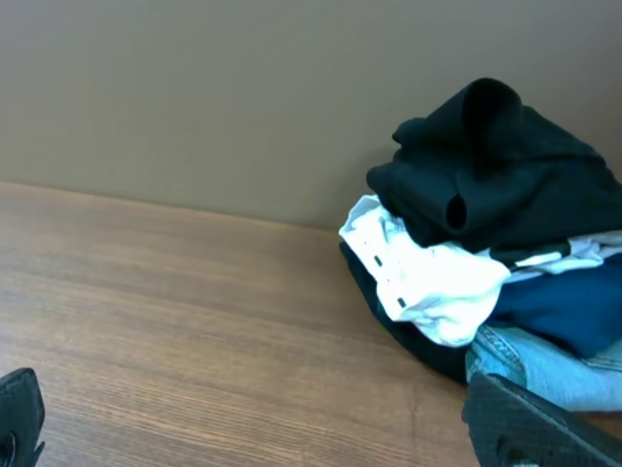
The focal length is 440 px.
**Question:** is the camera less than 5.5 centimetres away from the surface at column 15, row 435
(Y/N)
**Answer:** N

